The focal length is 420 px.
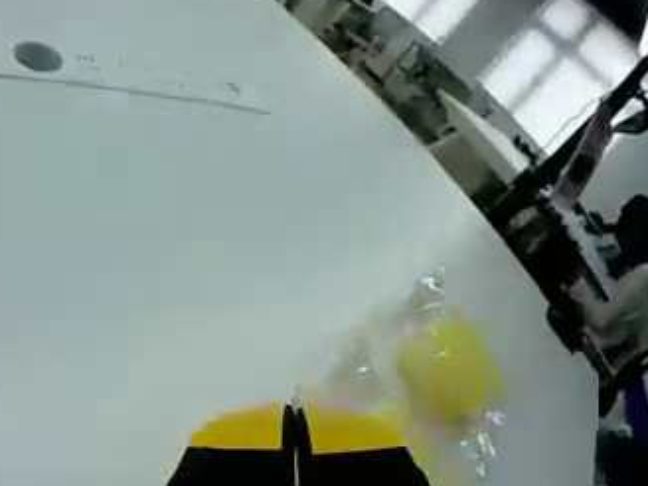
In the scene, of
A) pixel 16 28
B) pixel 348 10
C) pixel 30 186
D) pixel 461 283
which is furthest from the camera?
pixel 348 10

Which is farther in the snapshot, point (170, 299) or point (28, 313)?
point (170, 299)

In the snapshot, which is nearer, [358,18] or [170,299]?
[170,299]

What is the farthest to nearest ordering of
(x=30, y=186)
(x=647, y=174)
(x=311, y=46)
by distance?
1. (x=647, y=174)
2. (x=311, y=46)
3. (x=30, y=186)

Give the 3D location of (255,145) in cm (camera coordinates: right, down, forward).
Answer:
(-6.2, -8.9, 37.1)

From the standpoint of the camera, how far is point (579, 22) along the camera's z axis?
377.2cm

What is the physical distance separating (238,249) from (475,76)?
5.078m

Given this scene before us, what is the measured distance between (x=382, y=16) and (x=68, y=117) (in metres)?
5.127

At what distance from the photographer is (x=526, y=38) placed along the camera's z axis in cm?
413.7

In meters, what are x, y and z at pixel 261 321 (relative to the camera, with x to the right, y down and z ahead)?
(-0.035, 0.045, 0.237)

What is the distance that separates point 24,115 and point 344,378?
0.261 m

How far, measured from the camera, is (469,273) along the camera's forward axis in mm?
506

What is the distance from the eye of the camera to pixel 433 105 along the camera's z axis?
185.03 inches

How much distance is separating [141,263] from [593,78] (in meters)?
5.229

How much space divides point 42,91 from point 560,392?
25.08 inches

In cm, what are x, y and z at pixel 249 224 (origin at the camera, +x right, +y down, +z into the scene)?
(-5.2, -1.3, 28.8)

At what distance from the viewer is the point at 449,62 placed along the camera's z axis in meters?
4.651

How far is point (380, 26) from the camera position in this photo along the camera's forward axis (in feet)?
15.025

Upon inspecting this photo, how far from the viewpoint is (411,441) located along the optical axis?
247mm

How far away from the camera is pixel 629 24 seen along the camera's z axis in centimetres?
345.1

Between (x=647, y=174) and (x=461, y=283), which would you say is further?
(x=647, y=174)

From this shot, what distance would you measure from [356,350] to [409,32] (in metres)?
5.192

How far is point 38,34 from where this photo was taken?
0.259 meters
